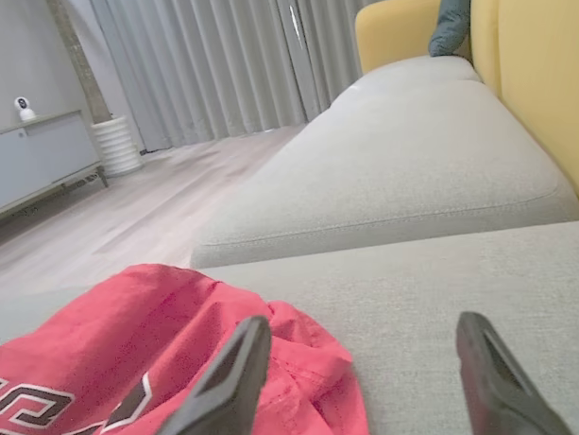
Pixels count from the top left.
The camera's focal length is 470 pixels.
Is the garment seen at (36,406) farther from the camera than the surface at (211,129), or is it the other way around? the surface at (211,129)
